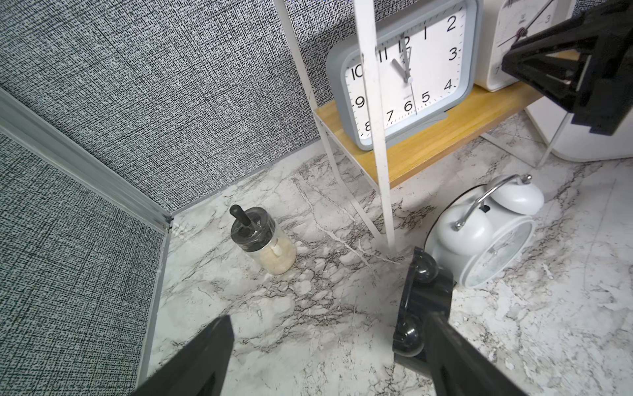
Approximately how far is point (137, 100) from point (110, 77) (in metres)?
0.049

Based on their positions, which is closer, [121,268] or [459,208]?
[459,208]

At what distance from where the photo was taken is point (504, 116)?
0.789 ft

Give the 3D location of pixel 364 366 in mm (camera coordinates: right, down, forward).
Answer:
(50, 193, 277)

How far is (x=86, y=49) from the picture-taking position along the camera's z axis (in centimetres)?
39.0

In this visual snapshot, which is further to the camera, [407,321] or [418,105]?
[418,105]

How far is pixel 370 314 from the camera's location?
307 millimetres

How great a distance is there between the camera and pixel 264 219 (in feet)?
1.055

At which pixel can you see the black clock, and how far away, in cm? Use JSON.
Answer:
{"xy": [421, 294], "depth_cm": 21.0}

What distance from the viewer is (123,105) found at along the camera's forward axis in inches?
17.94

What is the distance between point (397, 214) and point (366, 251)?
0.084m

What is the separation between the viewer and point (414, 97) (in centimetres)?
23.7

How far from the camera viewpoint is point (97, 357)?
37.6 centimetres

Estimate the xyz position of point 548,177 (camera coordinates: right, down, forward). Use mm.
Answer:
(350, -36, 344)

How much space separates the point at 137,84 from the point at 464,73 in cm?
56.9

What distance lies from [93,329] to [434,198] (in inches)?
25.07

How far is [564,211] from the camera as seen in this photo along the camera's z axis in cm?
31.0

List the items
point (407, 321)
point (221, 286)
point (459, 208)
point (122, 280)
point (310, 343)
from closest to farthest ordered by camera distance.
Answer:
point (407, 321) < point (459, 208) < point (310, 343) < point (221, 286) < point (122, 280)
